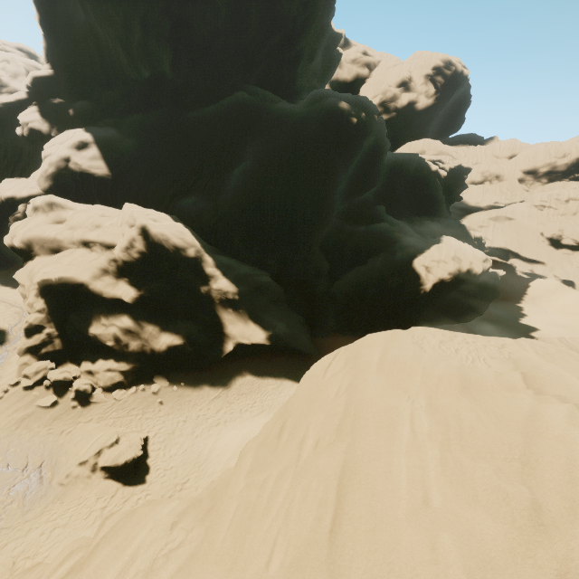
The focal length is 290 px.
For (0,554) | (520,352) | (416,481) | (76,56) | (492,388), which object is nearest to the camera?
(416,481)

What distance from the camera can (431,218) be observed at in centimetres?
4531

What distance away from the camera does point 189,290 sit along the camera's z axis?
82.4ft

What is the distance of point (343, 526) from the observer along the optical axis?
5.39m

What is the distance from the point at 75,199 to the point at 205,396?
28.5 metres

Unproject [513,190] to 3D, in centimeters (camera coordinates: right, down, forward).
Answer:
(5197, -2299, 6719)

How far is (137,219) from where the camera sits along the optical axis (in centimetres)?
2380

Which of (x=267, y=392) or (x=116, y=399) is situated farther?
(x=267, y=392)

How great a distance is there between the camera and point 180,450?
681 inches

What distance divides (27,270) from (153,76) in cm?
3199

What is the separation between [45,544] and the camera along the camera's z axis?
12.0 meters

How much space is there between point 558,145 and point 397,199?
6009 centimetres

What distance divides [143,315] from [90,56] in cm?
3792

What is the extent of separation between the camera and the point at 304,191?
31.5 m

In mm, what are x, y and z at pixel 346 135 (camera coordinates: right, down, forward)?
(6238, -17017, 31938)

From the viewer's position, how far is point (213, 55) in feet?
121

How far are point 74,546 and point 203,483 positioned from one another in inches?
338

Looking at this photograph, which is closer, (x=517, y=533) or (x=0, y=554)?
(x=517, y=533)

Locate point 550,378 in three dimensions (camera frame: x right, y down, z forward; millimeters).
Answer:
(6970, 2380, 7730)

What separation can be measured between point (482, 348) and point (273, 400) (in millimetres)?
16403

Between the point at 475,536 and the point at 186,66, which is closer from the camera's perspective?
the point at 475,536

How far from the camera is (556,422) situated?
5770mm

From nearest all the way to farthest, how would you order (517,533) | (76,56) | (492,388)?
(517,533) → (492,388) → (76,56)
